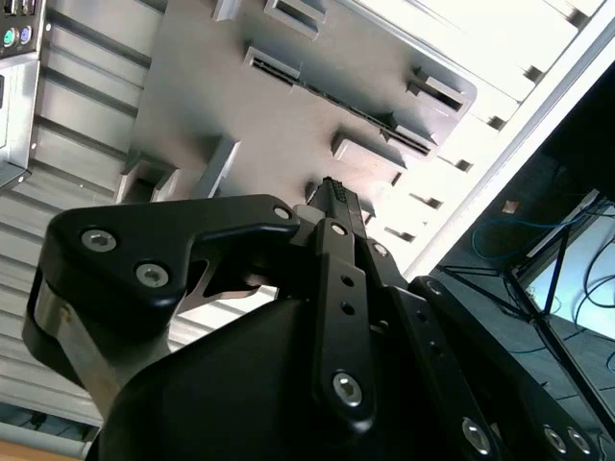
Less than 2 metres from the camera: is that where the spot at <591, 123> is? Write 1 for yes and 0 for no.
1
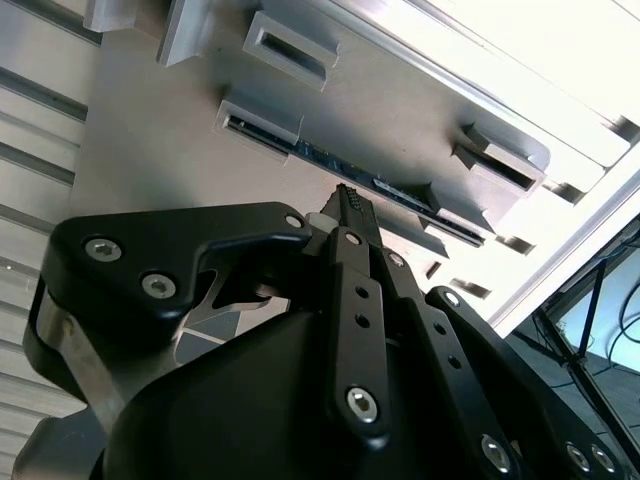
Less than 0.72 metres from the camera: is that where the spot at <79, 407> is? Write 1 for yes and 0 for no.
1
